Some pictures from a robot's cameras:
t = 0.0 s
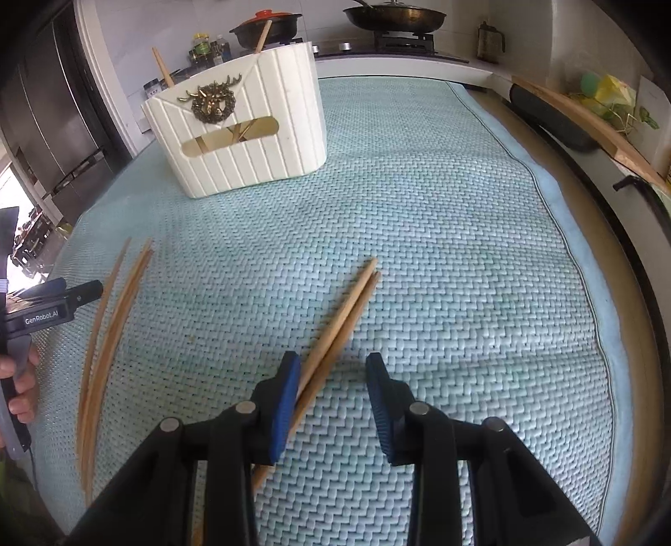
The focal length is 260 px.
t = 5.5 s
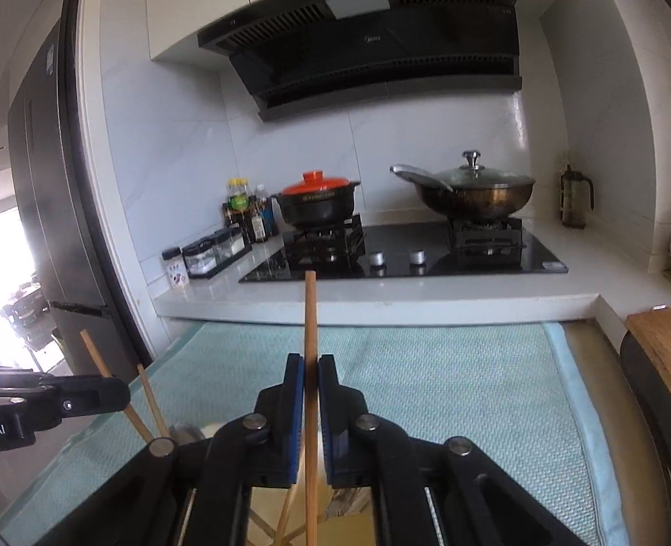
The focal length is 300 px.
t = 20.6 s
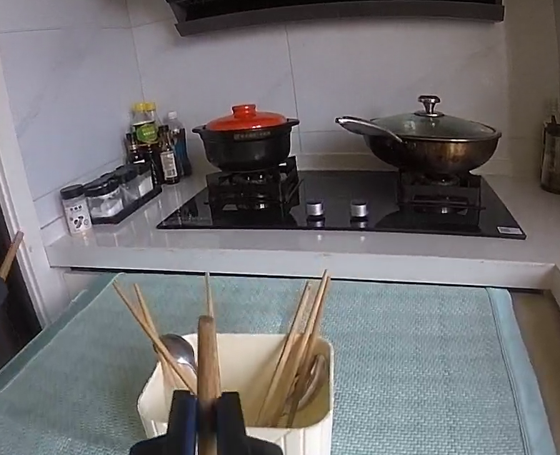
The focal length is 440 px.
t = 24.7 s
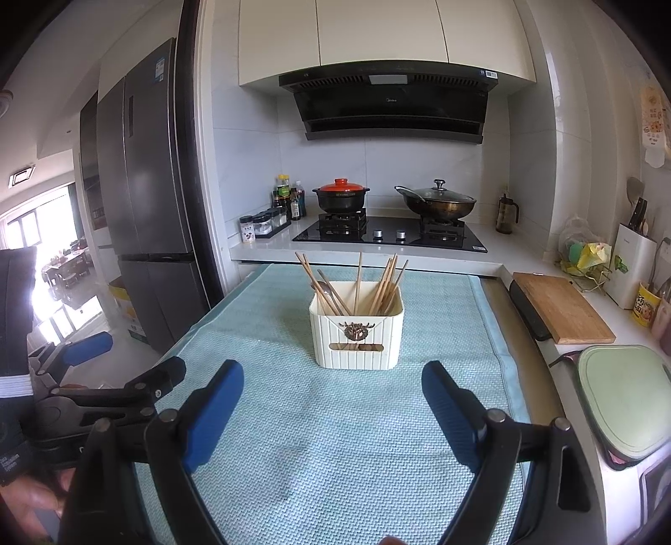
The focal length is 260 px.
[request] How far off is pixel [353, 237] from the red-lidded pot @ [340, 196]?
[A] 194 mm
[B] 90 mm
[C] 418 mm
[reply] [A]
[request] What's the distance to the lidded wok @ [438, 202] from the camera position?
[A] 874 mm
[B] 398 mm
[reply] [A]
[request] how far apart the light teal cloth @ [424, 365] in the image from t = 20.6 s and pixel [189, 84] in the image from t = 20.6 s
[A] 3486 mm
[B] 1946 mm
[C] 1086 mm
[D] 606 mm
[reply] [C]
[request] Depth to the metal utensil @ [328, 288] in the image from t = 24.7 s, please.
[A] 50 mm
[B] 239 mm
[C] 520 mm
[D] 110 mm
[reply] [C]
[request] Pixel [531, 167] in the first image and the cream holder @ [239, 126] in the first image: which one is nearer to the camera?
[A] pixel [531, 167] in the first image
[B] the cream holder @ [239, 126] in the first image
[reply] [B]
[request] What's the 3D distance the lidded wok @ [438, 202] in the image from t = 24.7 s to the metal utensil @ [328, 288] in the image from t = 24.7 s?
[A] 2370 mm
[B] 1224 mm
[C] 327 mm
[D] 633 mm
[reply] [D]
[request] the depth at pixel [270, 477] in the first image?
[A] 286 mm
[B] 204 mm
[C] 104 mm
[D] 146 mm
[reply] [C]
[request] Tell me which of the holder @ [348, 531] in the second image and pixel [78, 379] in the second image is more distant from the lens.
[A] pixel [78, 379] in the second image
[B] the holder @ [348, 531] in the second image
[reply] [B]
